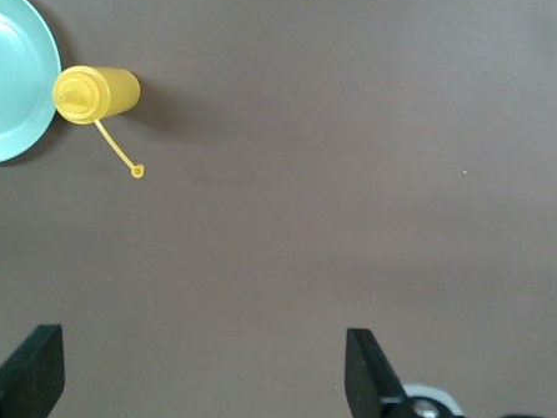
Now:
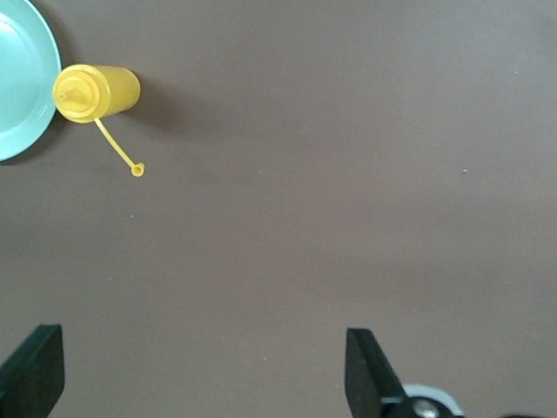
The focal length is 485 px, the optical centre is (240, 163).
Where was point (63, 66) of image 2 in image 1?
[63, 68]
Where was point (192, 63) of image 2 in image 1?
[192, 64]
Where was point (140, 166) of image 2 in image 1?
[140, 168]
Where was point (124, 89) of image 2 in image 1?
[124, 90]
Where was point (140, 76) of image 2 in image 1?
[140, 78]
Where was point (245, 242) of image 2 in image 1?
[245, 243]
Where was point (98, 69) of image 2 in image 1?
[97, 70]
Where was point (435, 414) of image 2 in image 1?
on the gripper
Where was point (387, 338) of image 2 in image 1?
[387, 339]
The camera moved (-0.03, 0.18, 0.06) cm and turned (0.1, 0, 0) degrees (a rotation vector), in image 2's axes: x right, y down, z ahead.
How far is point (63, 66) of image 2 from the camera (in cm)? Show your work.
In image 1: (63, 68)
Lens distortion: small
Corrected for the turn = (63, 68) rotated by (-0.1, 0, 0) degrees = (63, 69)
Disparity in y = 69 - 66 = 3 px, too small to triangulate
Depth: about 52.6 cm
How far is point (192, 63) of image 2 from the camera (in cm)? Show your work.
In image 1: (192, 64)
Lens distortion: small
Corrected for the turn = (192, 64) rotated by (-0.1, 0, 0) degrees = (192, 65)
Disparity in y = 65 - 63 = 2 px, too small to triangulate
Depth: about 52.2 cm
